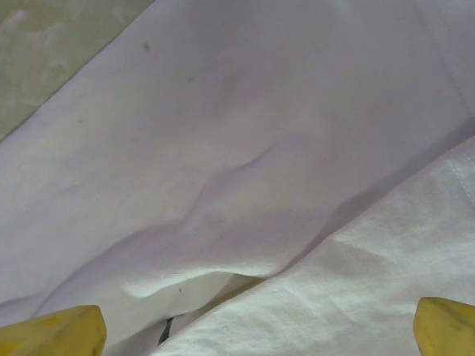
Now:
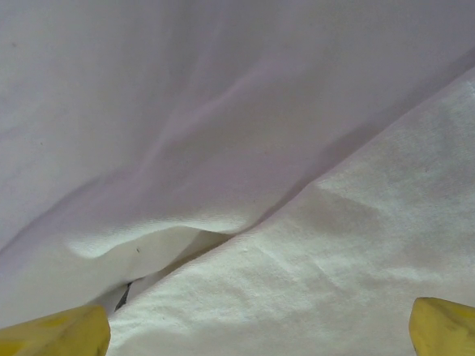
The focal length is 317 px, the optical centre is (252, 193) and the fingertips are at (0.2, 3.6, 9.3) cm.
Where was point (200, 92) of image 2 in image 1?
[235, 161]
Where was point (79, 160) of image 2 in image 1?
[129, 214]
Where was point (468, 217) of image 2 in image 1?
[457, 262]
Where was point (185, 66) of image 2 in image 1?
[223, 140]
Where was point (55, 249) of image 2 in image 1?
[111, 290]
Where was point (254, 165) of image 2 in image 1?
[282, 221]
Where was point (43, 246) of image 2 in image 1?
[99, 287]
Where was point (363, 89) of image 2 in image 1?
[367, 162]
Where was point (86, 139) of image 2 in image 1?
[136, 196]
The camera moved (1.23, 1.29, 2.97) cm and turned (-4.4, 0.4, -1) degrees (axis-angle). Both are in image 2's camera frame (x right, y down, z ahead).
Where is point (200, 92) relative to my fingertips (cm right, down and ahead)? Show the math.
Match in image 1: (235, 161)
Lens distortion: small
Without the rotation = (235, 161) rotated by (4.4, -0.4, 1) degrees = (233, 136)
Shift in y = 136 − 92 = 44 px
Pixels from centre = 136 − 193 = -57 px
Depth = (focal length × move down − pixels from centre × move ahead) ÷ shift = (317 × 1.29 − (-57) × 2.97) ÷ 44 = (408.93 − (-169.29)) ÷ 44 = 578.22 ÷ 44 = 13.1 cm
Right of the camera = (x − centre x) × depth ÷ focal length = (200 − 252) × 13.1 ÷ 317 = -2.1 cm
Down from the camera = (y − centre y) × depth ÷ focal length = (92 − 193) × 13.1 ÷ 317 = -4.2 cm
From the fingertips = (right, down, depth) − fingertips = (-2.1, -4.2, 13.1) − (0.2, 3.6, 9.3) = (-2.3, -7.8, 3.8) cm
Would closing now pinch that exact spot? no
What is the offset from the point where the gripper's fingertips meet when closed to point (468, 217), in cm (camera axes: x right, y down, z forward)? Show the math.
Match in image 1: (457, 262)
Lens distortion: small
Without the rotation = (457, 262) rotated by (4.4, -0.4, 1) degrees = (450, 240)
Shift in y = 240 − 217 = 23 px
Pixels from centre = 240 − 193 = 47 px
Depth = (focal length × move down − pixels from centre × move ahead) ÷ shift = (317 × 1.29 − 47 × 2.97) ÷ 23 = (408.93 − 139.59) ÷ 23 = 269.34 ÷ 23 = 11.7 cm
Right of the camera = (x − centre x) × depth ÷ focal length = (468 − 252) × 11.7 ÷ 317 = 8.0 cm
Down from the camera = (y − centre y) × depth ÷ focal length = (217 − 193) × 11.7 ÷ 317 = 0.9 cm
From the fingertips = (right, down, depth) − fingertips = (8.0, 0.9, 11.7) − (0.2, 3.6, 9.3) = (7.8, -2.7, 2.4) cm
Would closing now pinch that exact spot? no
